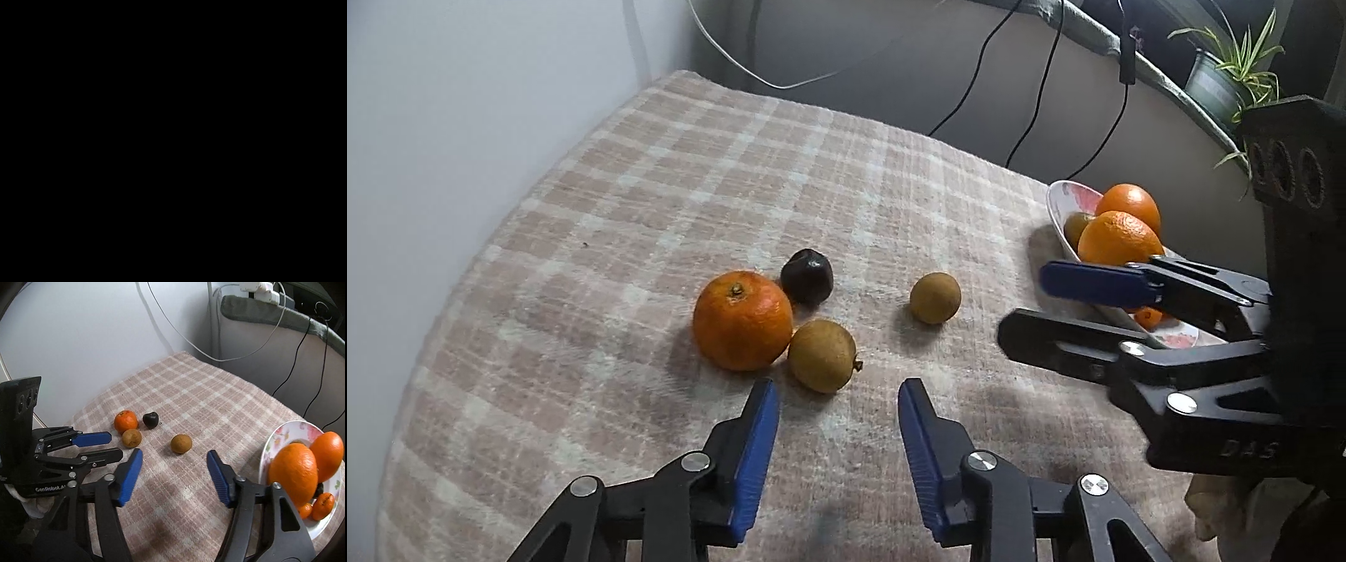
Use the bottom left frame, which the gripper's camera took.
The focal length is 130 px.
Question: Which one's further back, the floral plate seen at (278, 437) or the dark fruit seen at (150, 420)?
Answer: The dark fruit is deeper.

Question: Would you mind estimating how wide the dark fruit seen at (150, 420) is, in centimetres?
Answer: 2.5 cm or so.

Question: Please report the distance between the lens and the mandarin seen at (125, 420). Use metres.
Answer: It's about 0.191 m away.

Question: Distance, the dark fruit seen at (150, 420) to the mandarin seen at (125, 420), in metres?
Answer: That's roughly 0.038 m.

